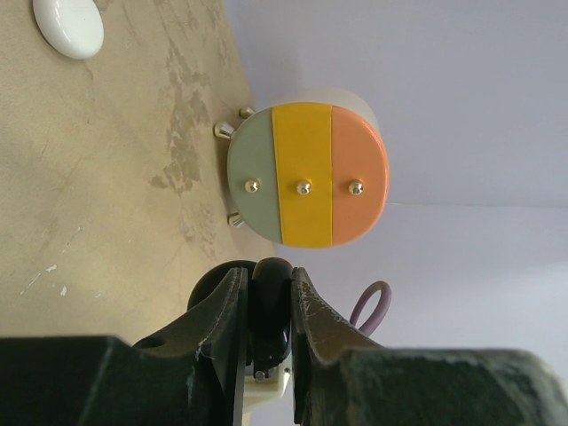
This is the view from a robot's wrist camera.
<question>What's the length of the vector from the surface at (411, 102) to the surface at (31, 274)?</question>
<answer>66.6 centimetres</answer>
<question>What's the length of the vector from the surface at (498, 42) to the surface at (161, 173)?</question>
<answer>56.5 centimetres</answer>
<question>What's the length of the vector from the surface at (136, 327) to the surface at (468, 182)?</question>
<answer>83.1 centimetres</answer>
